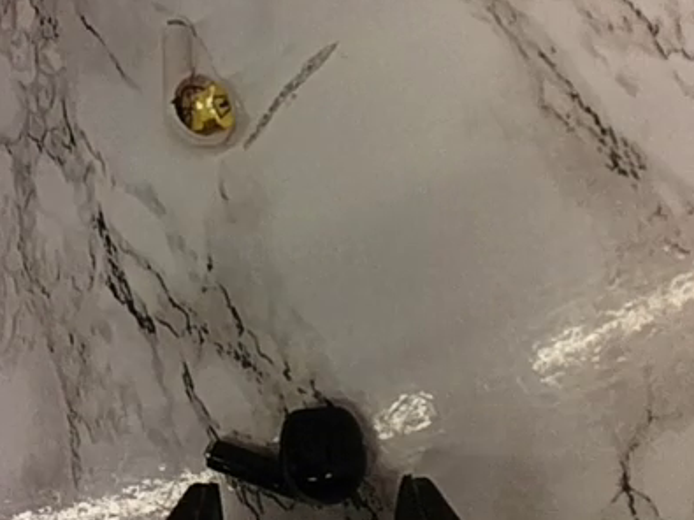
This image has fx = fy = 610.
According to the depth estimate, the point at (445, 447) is 11 cm from the camera.
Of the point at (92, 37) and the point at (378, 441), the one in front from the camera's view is the point at (378, 441).
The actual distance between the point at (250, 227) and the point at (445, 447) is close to 6 cm.
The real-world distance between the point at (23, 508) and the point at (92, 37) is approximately 12 cm.
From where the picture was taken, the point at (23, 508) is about 12 cm away.
